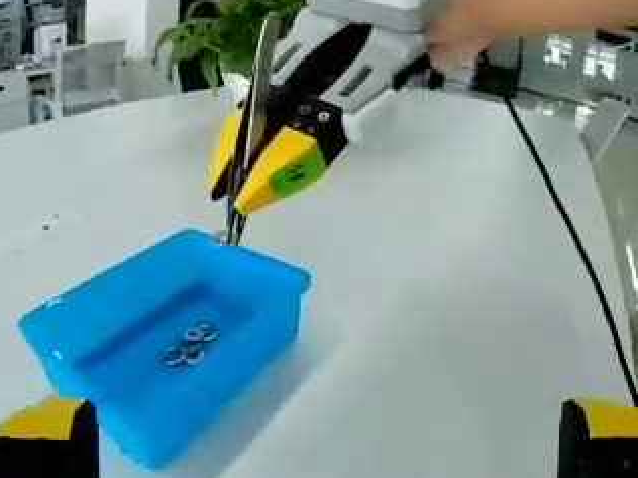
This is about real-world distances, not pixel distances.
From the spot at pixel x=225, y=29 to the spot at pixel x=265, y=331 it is 56.4 centimeters.
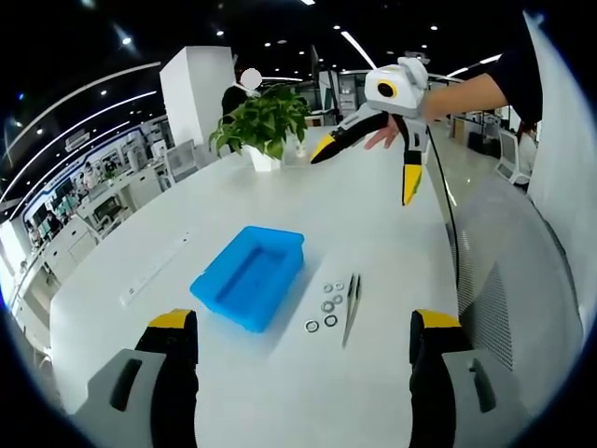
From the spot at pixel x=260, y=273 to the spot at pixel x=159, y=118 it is 597.5 centimeters.
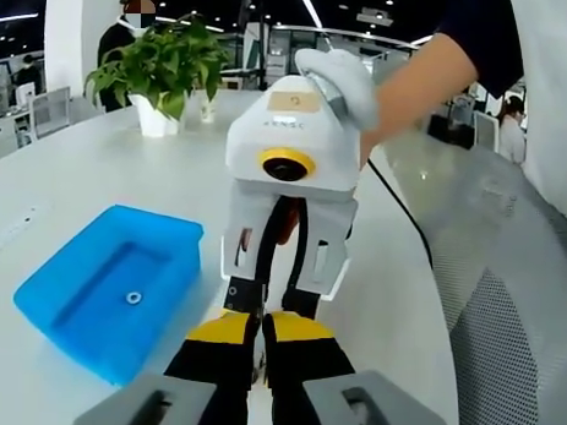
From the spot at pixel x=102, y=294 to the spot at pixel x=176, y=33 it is 64.3 centimeters.
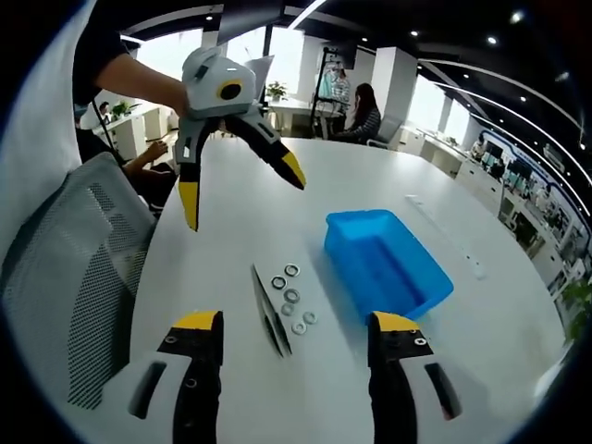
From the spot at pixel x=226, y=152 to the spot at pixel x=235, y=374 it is 56.6 centimeters.
